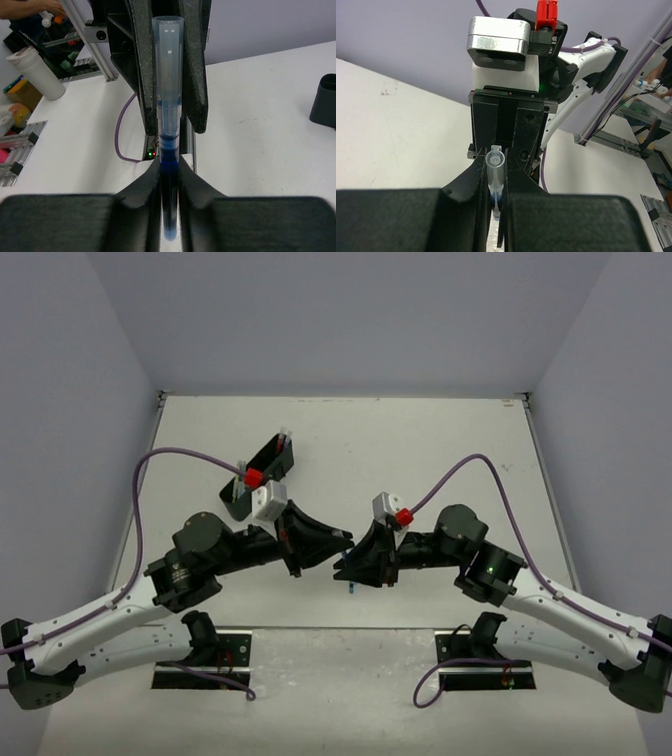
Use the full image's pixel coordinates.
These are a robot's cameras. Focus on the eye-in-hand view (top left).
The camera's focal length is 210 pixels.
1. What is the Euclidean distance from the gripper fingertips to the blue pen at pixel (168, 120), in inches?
The gap is 2.7 inches.
